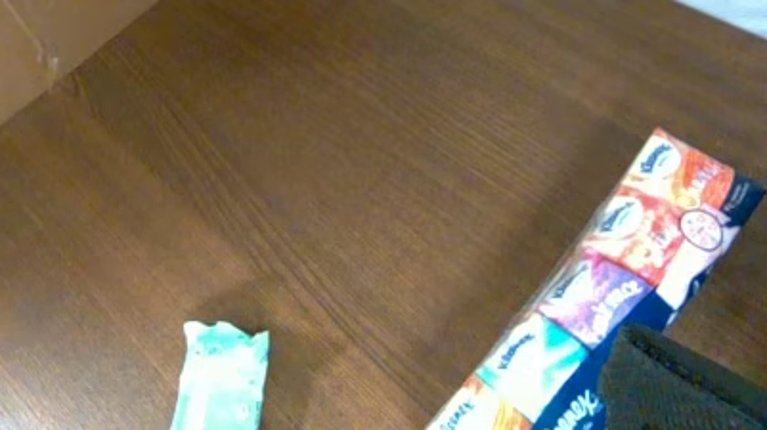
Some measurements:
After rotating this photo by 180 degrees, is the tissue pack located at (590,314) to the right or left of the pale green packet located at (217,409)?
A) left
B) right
A
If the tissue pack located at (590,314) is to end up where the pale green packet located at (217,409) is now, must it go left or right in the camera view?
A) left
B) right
A
